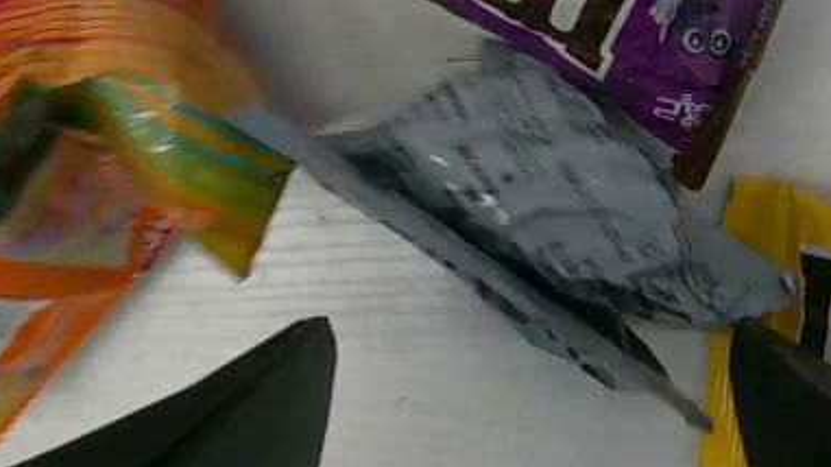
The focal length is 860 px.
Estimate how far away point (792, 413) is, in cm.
11.4
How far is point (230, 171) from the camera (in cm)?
13.5
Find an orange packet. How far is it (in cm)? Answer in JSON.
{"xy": [33, 86], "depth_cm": 12.4}
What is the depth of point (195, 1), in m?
0.134
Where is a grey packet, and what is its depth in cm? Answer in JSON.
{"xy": [504, 151], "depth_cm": 14.1}
